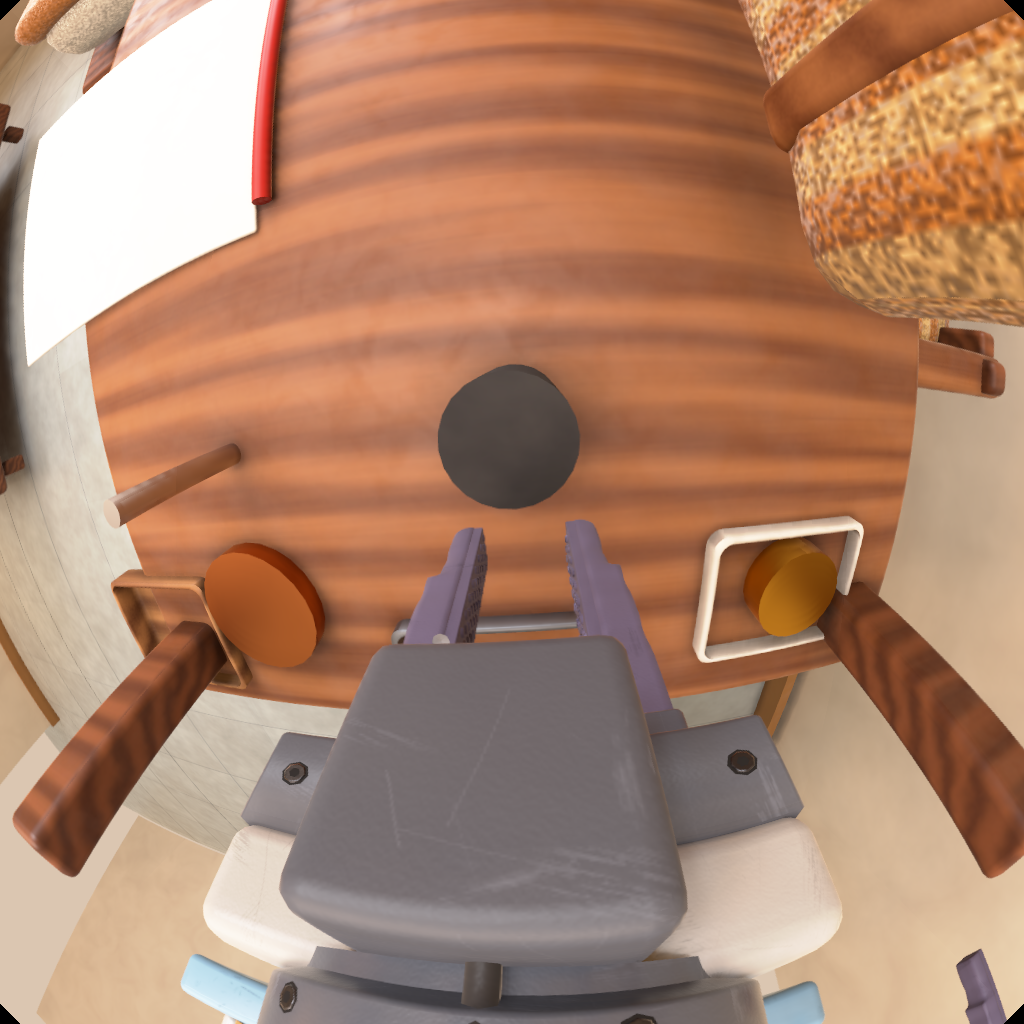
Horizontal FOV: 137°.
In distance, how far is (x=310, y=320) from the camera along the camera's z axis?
230 millimetres

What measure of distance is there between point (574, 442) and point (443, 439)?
51mm

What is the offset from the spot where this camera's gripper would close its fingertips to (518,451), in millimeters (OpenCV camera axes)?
(-3, -36, -2)

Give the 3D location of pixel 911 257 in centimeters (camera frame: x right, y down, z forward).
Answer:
(11.6, -7.4, 6.9)

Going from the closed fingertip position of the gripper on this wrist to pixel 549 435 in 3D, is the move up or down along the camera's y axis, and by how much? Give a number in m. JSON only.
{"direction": "up", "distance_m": 0.042}

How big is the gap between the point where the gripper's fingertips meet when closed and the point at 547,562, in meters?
0.120

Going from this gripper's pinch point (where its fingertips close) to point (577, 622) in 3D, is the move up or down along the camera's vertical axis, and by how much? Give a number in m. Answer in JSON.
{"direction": "down", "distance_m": 0.020}

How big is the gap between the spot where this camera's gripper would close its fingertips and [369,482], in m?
0.144

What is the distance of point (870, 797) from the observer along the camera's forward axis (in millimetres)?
693

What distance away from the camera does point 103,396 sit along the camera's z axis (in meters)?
0.245

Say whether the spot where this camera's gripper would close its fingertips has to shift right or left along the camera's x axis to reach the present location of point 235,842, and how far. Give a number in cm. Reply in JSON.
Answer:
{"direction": "left", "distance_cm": 4.4}

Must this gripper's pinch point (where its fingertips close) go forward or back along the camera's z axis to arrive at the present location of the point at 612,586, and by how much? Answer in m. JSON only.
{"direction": "back", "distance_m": 0.052}

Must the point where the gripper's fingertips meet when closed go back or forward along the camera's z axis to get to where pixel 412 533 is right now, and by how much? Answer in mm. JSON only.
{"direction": "forward", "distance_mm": 112}

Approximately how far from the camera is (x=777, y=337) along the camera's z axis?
0.222m

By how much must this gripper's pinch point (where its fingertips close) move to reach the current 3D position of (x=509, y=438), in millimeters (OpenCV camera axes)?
(-6, -41, -4)

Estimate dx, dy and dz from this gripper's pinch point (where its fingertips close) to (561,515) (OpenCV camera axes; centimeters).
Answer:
(2.6, -1.0, 10.4)

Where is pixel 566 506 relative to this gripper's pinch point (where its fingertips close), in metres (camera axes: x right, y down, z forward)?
(0.029, -0.016, 0.101)

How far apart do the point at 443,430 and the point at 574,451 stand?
0.052 meters

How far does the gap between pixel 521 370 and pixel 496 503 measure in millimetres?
55

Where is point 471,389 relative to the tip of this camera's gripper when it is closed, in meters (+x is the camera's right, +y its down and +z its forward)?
(-0.021, -0.059, -0.010)
